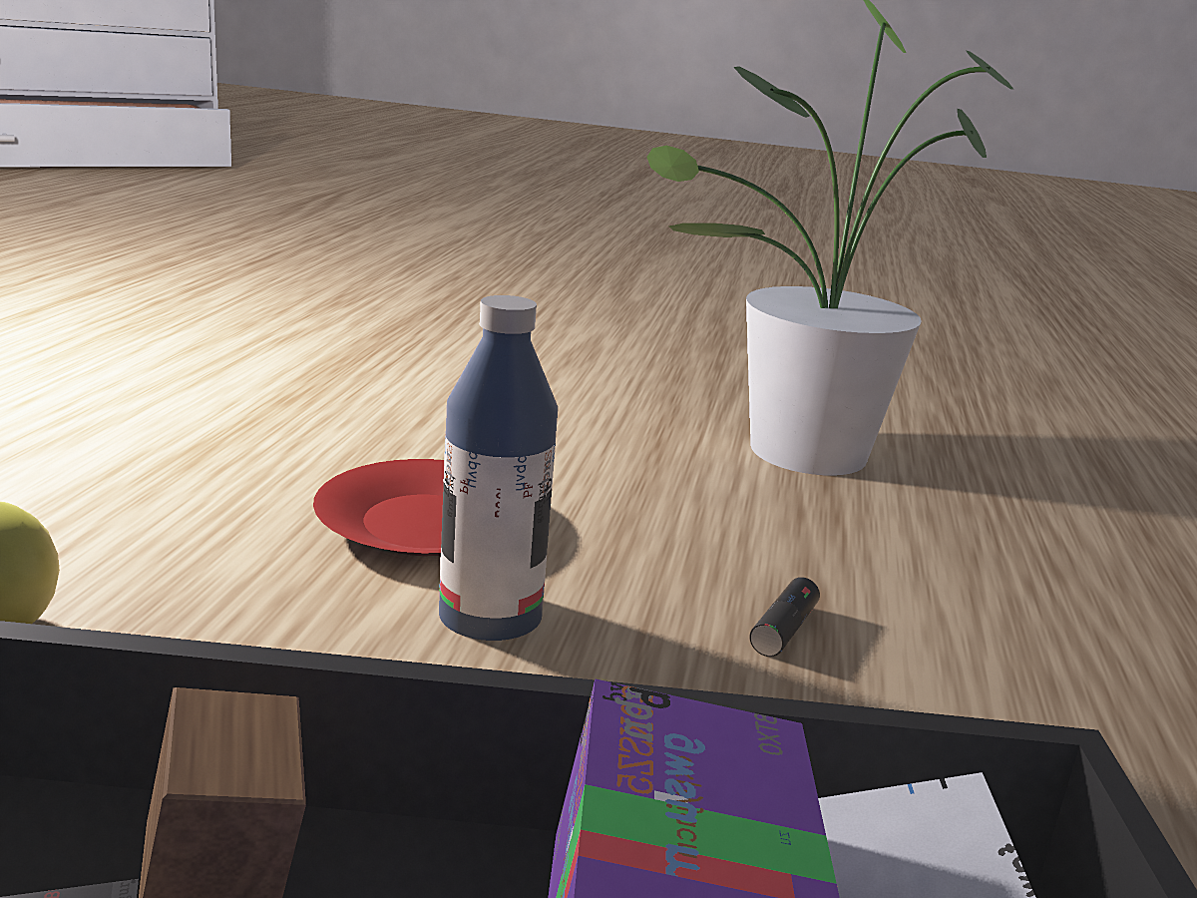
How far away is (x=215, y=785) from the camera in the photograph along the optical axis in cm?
36.3

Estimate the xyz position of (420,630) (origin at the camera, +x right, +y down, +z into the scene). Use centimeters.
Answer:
(-10.3, 10.5, 64.4)

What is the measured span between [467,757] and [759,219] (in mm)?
1699

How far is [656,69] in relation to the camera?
3255mm

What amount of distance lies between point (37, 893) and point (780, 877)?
260mm

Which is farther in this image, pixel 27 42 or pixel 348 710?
pixel 27 42

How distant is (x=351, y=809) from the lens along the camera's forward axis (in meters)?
0.495

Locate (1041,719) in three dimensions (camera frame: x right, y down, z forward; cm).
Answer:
(24.4, 14.9, 61.4)

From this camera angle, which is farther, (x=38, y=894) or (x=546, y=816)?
(x=546, y=816)

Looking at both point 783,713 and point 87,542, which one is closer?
point 783,713

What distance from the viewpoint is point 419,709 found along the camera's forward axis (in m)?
0.474

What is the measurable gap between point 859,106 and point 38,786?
307.6 centimetres

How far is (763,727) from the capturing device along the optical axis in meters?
0.387

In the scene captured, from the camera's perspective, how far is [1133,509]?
0.908m

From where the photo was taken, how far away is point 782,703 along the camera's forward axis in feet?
1.558

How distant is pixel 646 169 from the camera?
2540 millimetres

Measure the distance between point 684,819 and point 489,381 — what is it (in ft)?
1.019

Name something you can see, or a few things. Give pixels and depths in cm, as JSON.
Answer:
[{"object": "block", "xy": [224, 797], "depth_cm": 36.0}]
